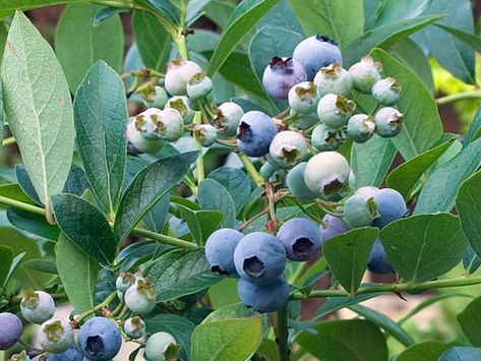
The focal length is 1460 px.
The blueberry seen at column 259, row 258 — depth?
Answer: 40.2 centimeters
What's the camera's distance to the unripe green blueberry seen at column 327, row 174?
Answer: 40.2 centimeters
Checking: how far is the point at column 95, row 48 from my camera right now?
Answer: 58.2 centimeters
